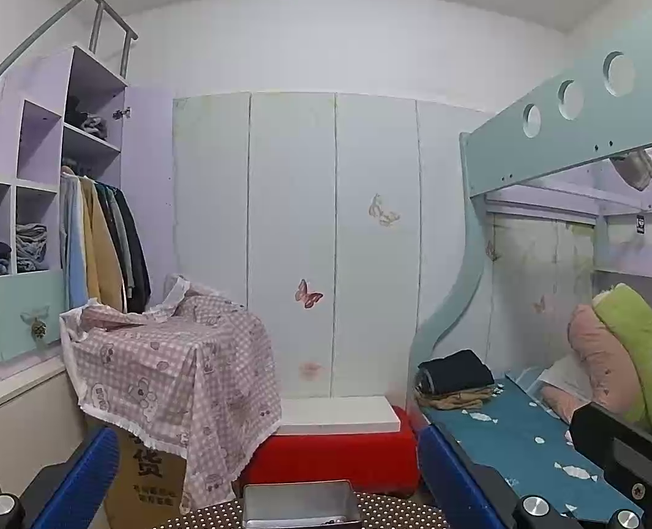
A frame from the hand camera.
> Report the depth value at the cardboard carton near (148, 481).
Close to 0.97 m.
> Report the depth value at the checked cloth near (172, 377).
Close to 0.92 m.
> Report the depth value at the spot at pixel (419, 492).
Close to 1.47 m.
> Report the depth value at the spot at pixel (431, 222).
Close to 1.76 m.
